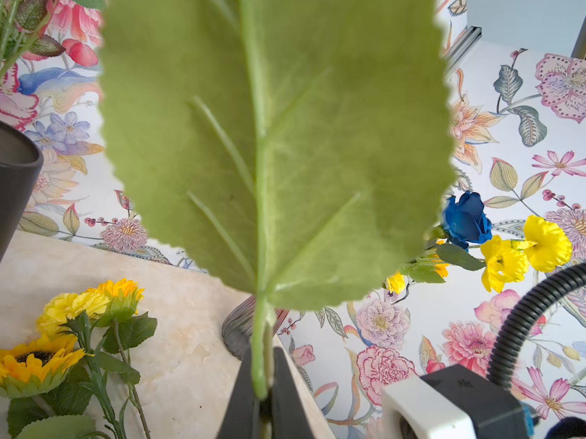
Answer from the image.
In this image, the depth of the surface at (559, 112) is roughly 64 cm.
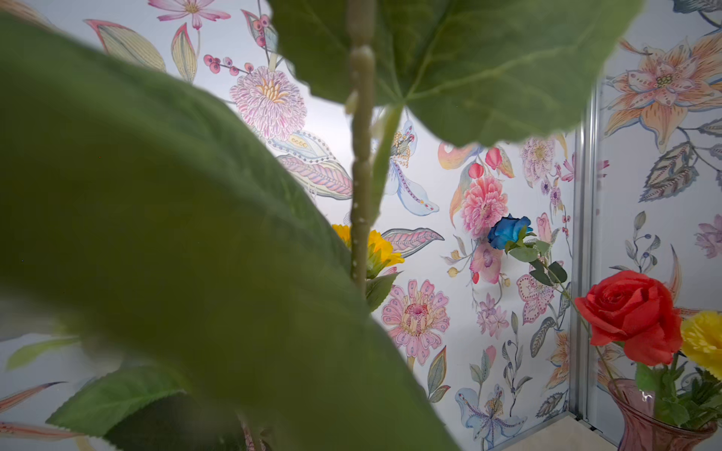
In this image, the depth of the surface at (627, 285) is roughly 28 cm.
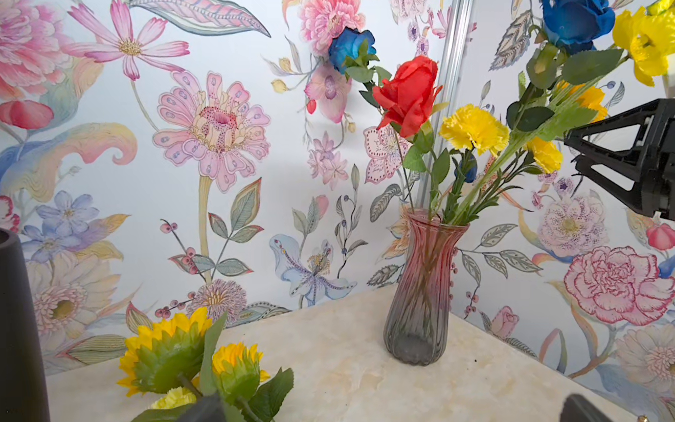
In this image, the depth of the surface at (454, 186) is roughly 44 cm.
